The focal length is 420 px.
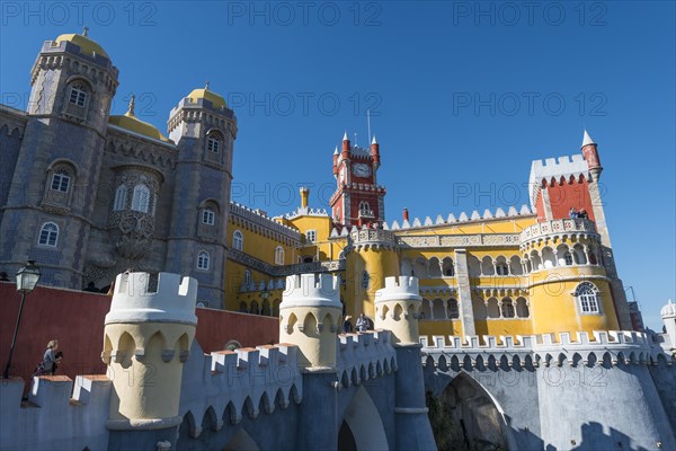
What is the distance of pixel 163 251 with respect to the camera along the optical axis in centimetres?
2673

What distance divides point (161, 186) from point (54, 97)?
7.52 meters

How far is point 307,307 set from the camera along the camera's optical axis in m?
11.7

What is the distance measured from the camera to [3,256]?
20.2 metres

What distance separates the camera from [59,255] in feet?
69.7

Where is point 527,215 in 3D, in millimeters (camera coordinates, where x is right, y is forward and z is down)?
(18678, 41375, -942)

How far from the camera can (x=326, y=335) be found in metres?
12.0

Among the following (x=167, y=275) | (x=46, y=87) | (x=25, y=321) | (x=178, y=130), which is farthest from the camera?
(x=178, y=130)

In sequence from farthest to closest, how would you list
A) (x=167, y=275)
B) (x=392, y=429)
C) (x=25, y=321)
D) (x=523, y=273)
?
(x=523, y=273) → (x=392, y=429) → (x=25, y=321) → (x=167, y=275)

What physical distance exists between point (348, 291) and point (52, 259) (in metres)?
19.9

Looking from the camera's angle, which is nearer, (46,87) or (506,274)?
(46,87)

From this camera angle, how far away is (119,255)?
79.7 feet

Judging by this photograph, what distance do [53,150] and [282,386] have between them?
1956 centimetres

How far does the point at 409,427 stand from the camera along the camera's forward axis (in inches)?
720

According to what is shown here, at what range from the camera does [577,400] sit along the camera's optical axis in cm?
2538

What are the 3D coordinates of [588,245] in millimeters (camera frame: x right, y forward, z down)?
(19169, 32156, 1508)

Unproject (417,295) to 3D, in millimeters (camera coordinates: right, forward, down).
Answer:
(3739, 19797, 3315)

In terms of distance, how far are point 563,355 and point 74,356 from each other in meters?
26.9

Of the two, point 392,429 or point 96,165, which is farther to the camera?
point 96,165

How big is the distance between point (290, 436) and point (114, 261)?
57.7 feet

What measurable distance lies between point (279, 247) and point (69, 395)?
3742 cm

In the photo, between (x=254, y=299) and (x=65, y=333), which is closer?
(x=65, y=333)

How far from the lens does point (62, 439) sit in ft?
19.6
